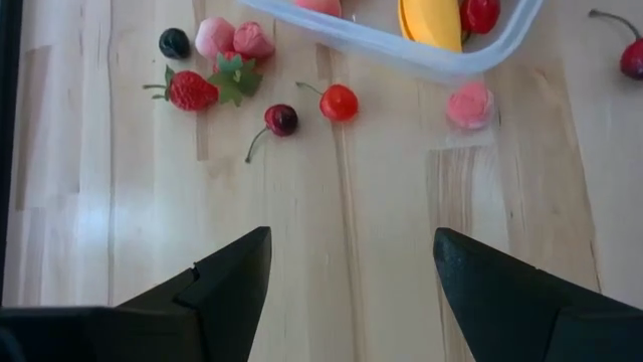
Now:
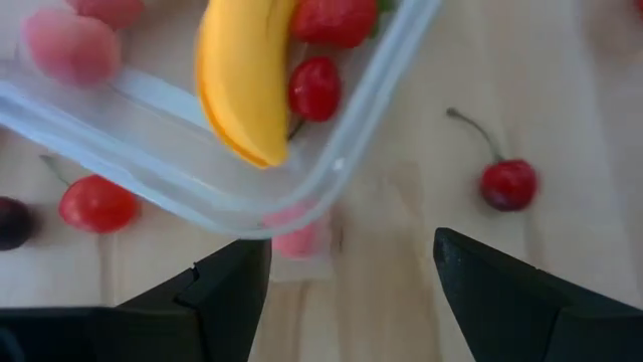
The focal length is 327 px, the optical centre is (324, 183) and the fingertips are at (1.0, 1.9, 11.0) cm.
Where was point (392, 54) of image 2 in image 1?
out of view
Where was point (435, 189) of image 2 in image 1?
[578, 75]
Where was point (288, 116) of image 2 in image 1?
[461, 29]
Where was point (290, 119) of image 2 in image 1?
[461, 34]
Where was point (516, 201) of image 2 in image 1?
out of view
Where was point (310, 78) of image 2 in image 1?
[477, 2]
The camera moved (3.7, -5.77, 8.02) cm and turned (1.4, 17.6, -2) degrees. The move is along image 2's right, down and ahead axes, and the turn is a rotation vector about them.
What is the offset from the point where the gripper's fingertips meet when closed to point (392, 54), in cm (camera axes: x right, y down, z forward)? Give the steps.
In image 1: out of view, so can't triangulate
Estimated depth ≈ 15.9 cm
Right of the camera = (x − centre x) × depth / focal length = (392 − 324) × 15.9 / 327 = 3.3 cm
Down from the camera = (y − centre y) × depth / focal length = (54 − 183) × 15.9 / 327 = -6.3 cm
From the fingertips = (right, down, depth) − fingertips = (3.3, -6.3, 15.9) − (1.0, 1.9, 11.0) = (2.3, -8.2, 4.9) cm
Between the fingers? no
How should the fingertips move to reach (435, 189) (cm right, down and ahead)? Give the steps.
In image 1: (578, 75)
Lens distortion: small
With the camera's turn undone = (578, 75) rotated by (-1.4, -17.6, 2) degrees = (446, 106)
Parallax in y = 106 − 189 = -83 px
Pixels from centre = 106 − 183 = -77 px
Depth = (focal length × move down − pixels from centre × move ahead) / parallax = (327 × (-5.77) − (-77) × 8.02) / (-83) = (-1886.79 − (-617.54)) / (-83) = -1269.25 / (-83) = 15.3 cm
Right of the camera = (x − centre x) × depth / focal length = (435 − 324) × 15.3 / 327 = 5.2 cm
Down from the camera = (y − centre y) × depth / focal length = (189 − 183) × 15.3 / 327 = 0.3 cm
From the fingertips = (right, down, depth) − fingertips = (5.2, 0.3, 15.3) − (1.0, 1.9, 11.0) = (4.2, -1.6, 4.3) cm
Between the fingers? no
